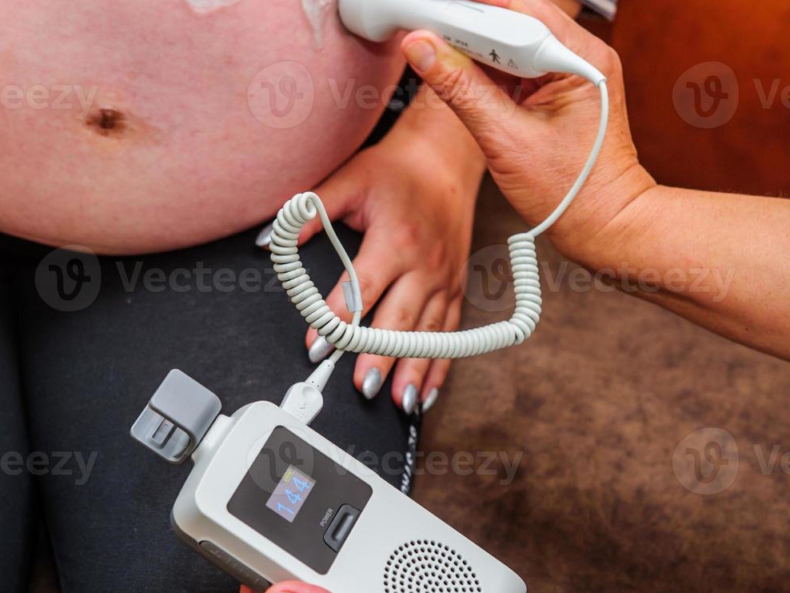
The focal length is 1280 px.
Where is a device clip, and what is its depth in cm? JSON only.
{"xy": [177, 417], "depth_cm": 53.4}
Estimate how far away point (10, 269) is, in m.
0.712
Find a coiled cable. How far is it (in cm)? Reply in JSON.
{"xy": [413, 339], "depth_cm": 58.6}
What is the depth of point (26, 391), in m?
0.696
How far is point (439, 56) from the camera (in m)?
0.586
